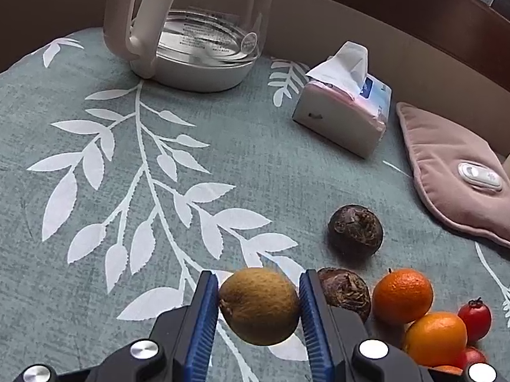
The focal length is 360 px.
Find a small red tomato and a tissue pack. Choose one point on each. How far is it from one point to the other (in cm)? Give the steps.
Small red tomato: pixel (476, 314), depth ≈ 21.8 cm
Tissue pack: pixel (345, 106), depth ≈ 34.6 cm
Difference in the image plane ≈ 18.7 cm
Depth difference = 34.6 − 21.8 = 12.8 cm
Total distance = √(difference in the image plane² + depth difference²) = √(18.7² + 12.8²) = 22.7 cm
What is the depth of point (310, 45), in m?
0.531
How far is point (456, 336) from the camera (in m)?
0.183
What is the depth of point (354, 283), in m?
0.203
